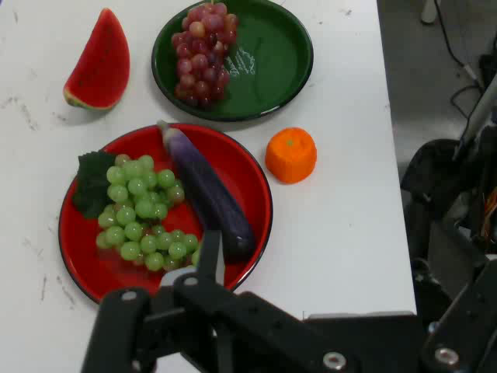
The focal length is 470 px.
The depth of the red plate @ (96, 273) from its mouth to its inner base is 33 mm.
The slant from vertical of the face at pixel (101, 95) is 16 deg.
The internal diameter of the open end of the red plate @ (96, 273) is 233 mm.
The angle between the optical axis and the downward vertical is 27 deg.
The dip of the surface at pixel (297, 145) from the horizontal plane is 1 deg.
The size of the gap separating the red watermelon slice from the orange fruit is 218 mm.
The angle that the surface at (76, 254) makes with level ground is 60 deg.
